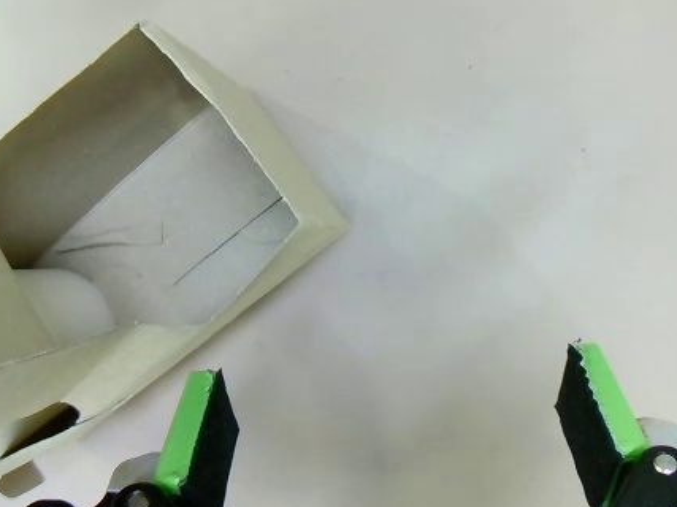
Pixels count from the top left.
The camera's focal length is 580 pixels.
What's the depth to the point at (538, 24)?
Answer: 22.7 centimeters
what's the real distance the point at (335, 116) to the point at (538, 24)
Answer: 9.9 centimeters
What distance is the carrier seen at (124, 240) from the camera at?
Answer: 26.1 centimeters
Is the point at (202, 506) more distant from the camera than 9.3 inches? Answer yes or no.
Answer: No
